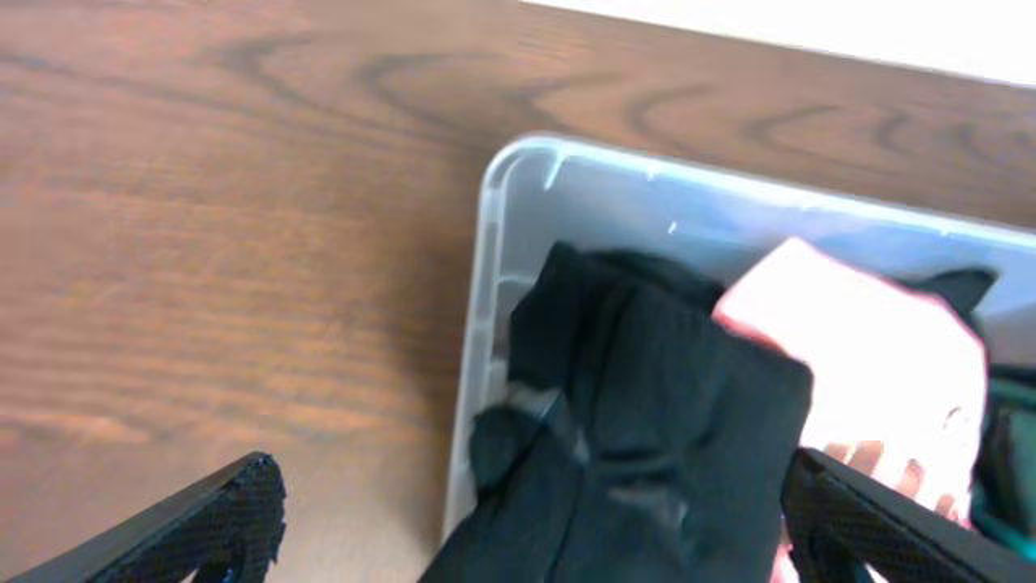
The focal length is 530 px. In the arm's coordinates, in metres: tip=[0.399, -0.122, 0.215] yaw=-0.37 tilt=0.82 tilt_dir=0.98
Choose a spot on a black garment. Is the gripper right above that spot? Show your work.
Black garment: pixel (526, 520)
Going straight down, the gripper lands at: (429, 479)
Error right in the image ≈ 0.022 m
Error up in the image ≈ -0.012 m
Image right, in the arm's axes = (cos(yaw), sin(yaw)) = (cos(-0.37), sin(-0.37)) = (0.932, -0.362)
Image up, in the arm's axes = (-sin(yaw), cos(yaw)) = (0.362, 0.932)
Move = error right * image right + error up * image up = 0.022 * (0.932, -0.362) + (-0.012) * (0.362, 0.932) = (0.016, -0.019) m
Target = tip + move = (0.399, -0.122) + (0.016, -0.019) = (0.415, -0.141) m
Length of the move = sqrt(0.016^2 + (-0.019)^2) = 0.025 m
Lined up (within 0.02 m)? 0.025 >= 0.02, so no
